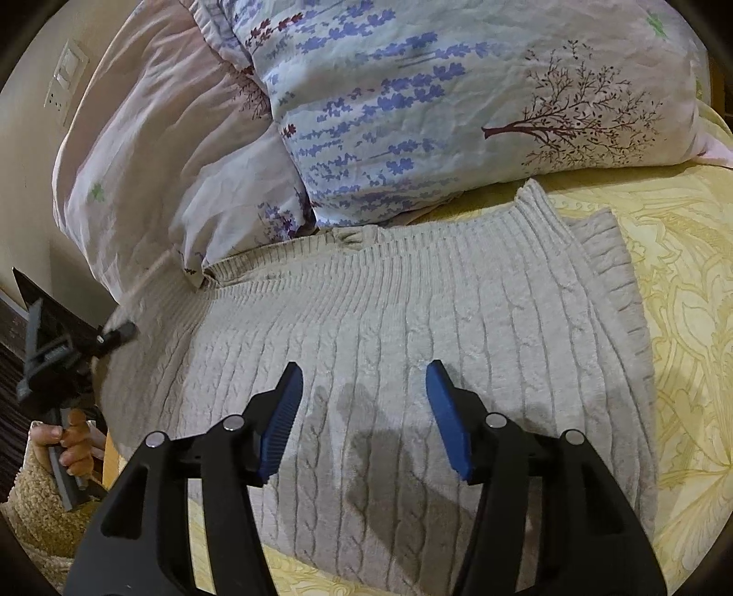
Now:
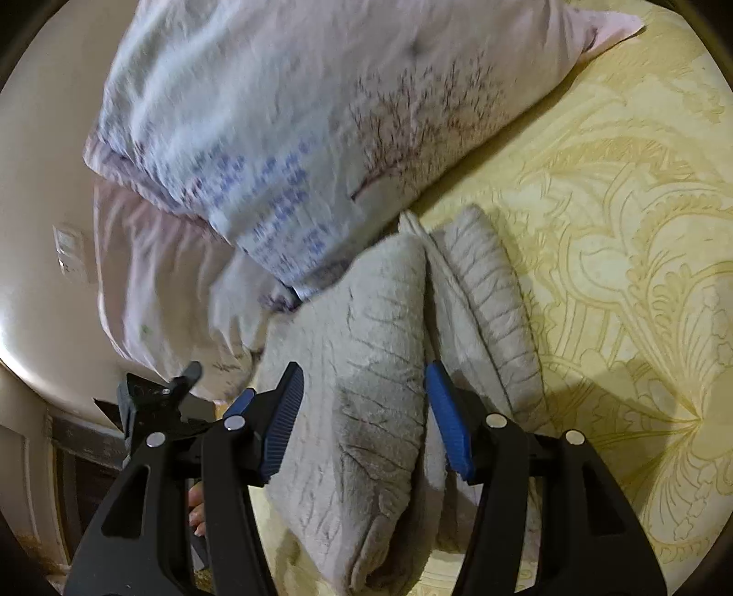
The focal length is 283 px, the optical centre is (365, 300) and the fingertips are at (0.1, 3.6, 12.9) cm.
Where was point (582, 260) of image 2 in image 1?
[683, 310]
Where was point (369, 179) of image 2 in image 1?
[516, 126]
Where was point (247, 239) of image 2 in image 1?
[308, 114]
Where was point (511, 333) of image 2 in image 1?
[645, 352]
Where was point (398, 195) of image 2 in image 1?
[524, 161]
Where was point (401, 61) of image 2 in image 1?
[614, 58]
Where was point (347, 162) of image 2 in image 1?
[513, 94]
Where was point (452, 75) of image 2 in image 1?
[636, 100]
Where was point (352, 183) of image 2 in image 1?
[500, 118]
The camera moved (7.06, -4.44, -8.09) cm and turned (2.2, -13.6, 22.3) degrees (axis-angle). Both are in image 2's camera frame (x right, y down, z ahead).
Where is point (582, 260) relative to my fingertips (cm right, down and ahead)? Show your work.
Match in image 1: (683, 310)
Lens distortion: too large to triangulate
Depth by eye ≈ 11.7 cm
Right of the camera ≈ 11.6 cm
Down from the camera ≈ -2.2 cm
Offset = (right, down, depth) - fingertips = (11.6, -2.2, 11.7) - (0.1, 3.6, 12.9) = (11.5, -5.8, -1.2) cm
Between the fingers? no
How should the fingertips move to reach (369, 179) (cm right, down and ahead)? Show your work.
Match in image 1: (516, 126)
Lens distortion: too large to triangulate
Depth by eye ≈ 19.3 cm
Right of the camera ≈ 0.3 cm
Down from the camera ≈ -8.8 cm
Offset = (right, down, depth) - fingertips = (0.3, -8.8, 19.3) - (0.1, 3.6, 12.9) = (0.2, -12.4, 6.4) cm
Between the fingers? no
